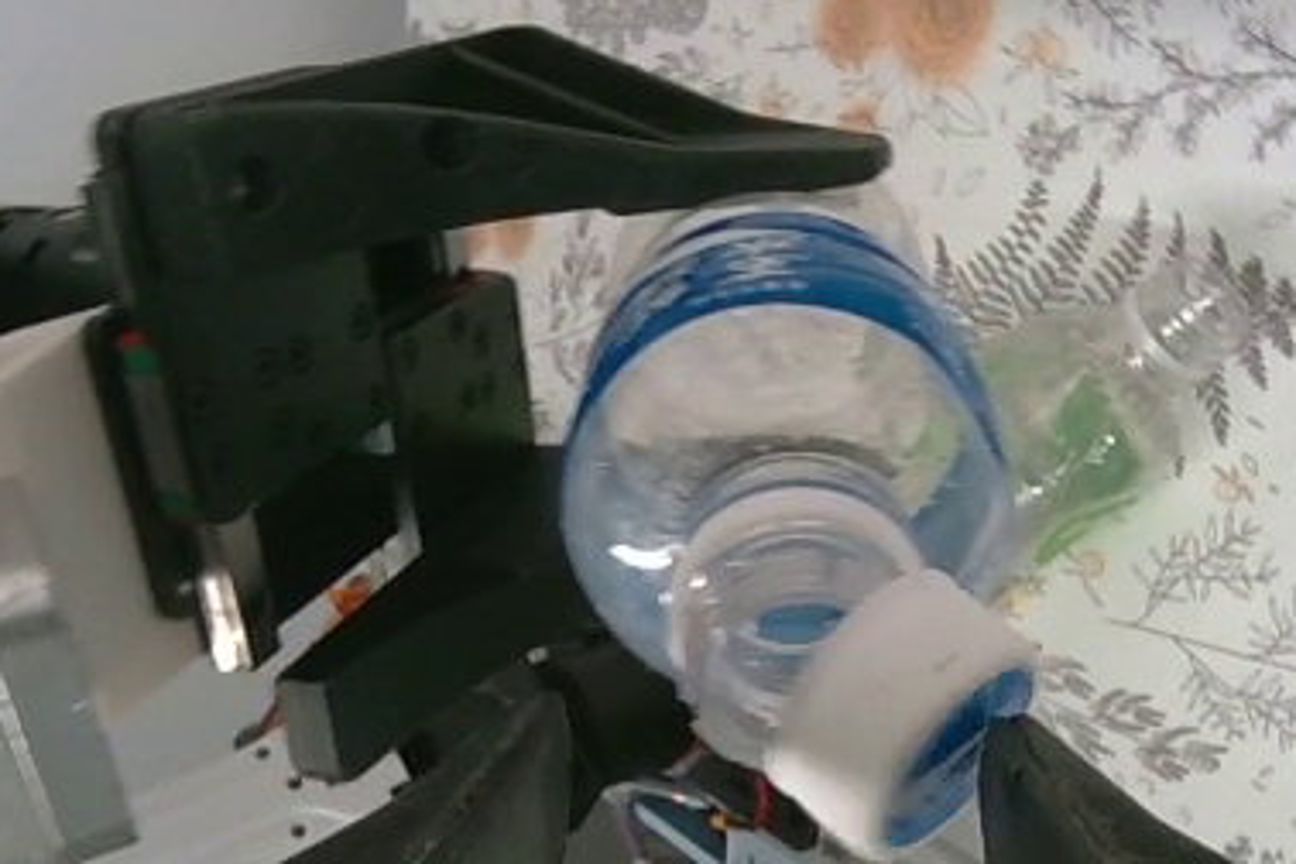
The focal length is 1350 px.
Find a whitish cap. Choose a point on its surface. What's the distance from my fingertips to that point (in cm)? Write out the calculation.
Where the fingertips would meet: at (772, 730), depth ≈ 14.9 cm
Whitish cap: at (886, 718), depth ≈ 14.1 cm
Forward = object depth - fingertip depth = 14.1 - 14.9 = -0.8 cm
Right of the fingertips ≈ 1.2 cm
Down from the fingertips ≈ -0.2 cm
Straight-line distance = √(forward² + right² + down²) = √((-0.8)² + 1.2² + (-0.2)²) = 1.5 cm
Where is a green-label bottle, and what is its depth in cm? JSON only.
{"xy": [1143, 409], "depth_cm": 41.3}
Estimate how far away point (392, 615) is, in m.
0.23
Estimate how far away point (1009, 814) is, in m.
0.13
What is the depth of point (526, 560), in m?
0.24
